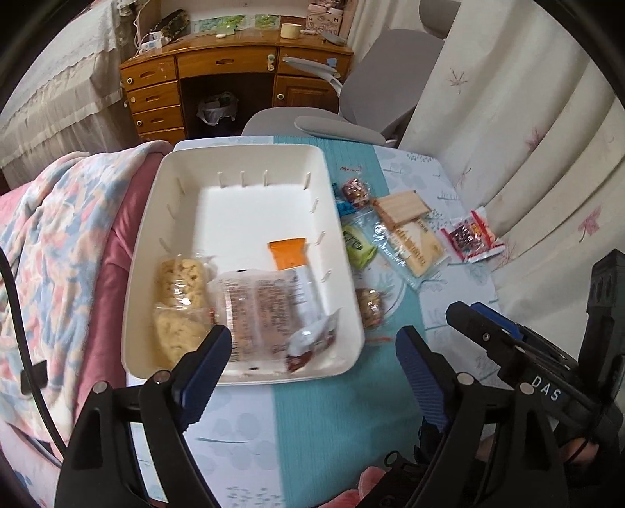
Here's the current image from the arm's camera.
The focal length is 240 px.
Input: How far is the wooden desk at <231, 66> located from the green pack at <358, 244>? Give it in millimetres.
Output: 1085 millimetres
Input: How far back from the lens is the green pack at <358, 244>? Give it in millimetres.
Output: 358 millimetres
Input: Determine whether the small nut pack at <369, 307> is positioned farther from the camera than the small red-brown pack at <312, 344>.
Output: yes
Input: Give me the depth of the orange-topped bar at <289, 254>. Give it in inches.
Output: 12.8 inches
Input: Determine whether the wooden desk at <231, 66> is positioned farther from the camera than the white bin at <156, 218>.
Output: yes
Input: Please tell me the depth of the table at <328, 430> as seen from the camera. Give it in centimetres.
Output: 25.3 centimetres
